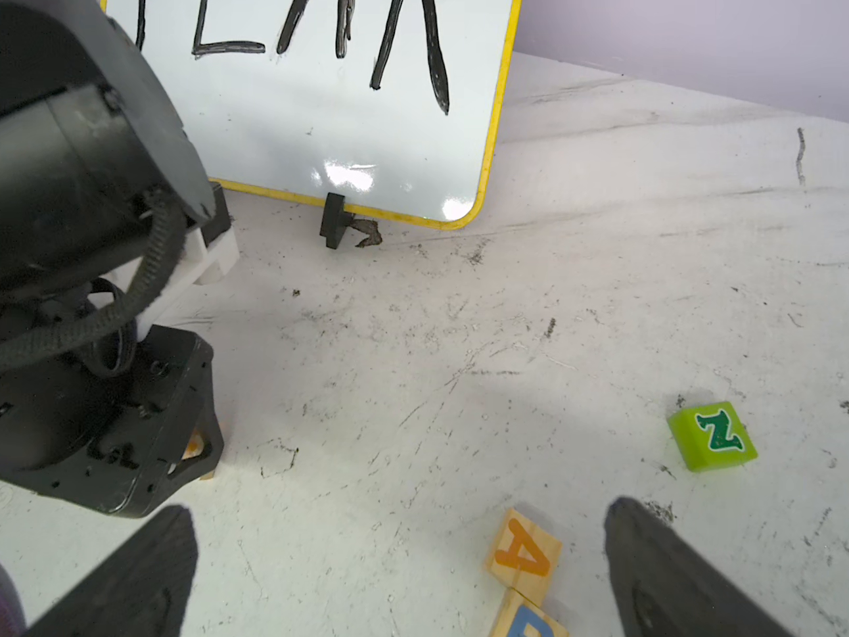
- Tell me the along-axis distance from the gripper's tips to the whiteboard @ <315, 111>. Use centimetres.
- 28.8 cm
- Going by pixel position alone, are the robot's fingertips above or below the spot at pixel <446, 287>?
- below
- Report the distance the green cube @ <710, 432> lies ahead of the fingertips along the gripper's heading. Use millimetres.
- 120 mm
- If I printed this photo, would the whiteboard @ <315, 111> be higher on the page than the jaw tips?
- yes
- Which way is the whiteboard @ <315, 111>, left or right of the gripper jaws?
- left
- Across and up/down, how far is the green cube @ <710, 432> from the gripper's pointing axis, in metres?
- 0.173 m to the right / 0.094 m down
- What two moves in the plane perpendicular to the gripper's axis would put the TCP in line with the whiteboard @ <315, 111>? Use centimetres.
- 6.1 cm to the left / 4.1 cm up
